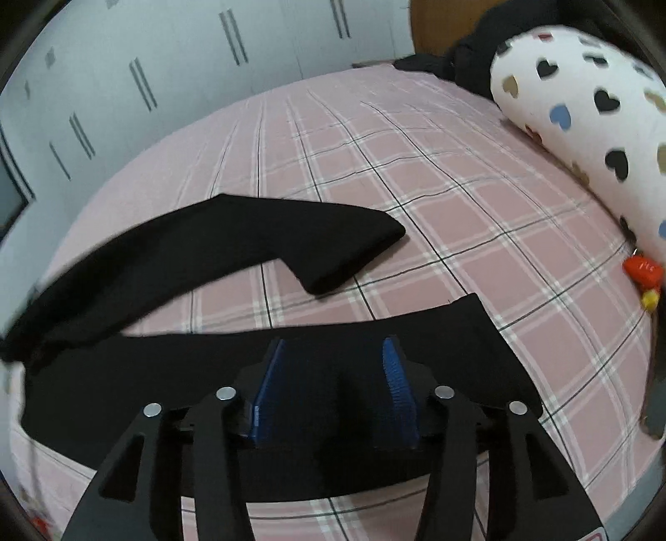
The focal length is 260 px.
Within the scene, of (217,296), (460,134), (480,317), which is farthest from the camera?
(460,134)

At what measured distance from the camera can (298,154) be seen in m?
0.387

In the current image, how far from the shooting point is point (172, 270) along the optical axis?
0.264 meters

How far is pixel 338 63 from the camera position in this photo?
1.446 m

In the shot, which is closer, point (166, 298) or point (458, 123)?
point (166, 298)

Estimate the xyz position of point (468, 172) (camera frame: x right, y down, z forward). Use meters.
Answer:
(0.172, -0.135, 0.278)

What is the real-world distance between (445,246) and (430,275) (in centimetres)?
3.8

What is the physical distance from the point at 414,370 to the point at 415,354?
79mm

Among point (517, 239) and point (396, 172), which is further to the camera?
point (396, 172)

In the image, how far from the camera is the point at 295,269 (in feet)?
0.732

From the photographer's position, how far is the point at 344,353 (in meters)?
0.173

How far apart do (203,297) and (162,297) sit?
0.061m

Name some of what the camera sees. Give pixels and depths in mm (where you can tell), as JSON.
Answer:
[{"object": "pink plaid bed", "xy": [416, 167], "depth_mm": 302}, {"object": "white heart-print pillow", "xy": [583, 112]}, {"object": "red-and-yellow toy", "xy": [643, 271]}]

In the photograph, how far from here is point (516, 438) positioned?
0.048m

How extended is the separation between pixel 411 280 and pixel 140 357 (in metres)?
0.274

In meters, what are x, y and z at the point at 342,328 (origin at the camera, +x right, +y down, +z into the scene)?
(0.006, 0.038, 0.190)

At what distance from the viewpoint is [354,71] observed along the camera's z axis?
91.0 centimetres

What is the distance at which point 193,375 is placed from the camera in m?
0.183
